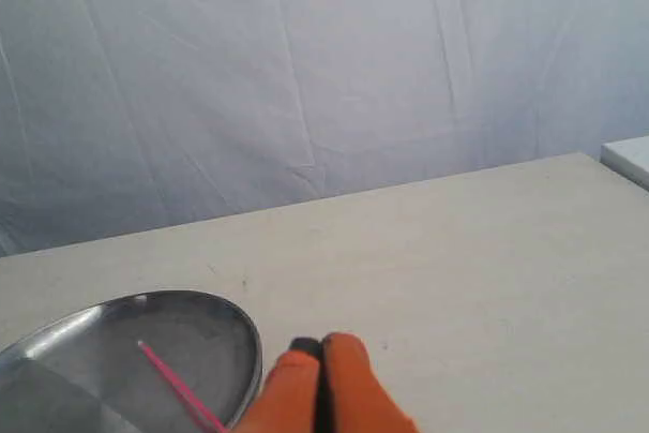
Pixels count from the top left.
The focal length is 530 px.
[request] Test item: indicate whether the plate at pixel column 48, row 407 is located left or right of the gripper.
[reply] left
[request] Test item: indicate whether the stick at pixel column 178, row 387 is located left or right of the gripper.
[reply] left
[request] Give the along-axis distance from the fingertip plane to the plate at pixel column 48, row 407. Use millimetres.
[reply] 243 millimetres
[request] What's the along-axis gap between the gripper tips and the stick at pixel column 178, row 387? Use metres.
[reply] 0.242 metres
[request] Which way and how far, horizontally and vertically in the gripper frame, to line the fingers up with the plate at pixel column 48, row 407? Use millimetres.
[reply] left: 212 millimetres, down: 199 millimetres
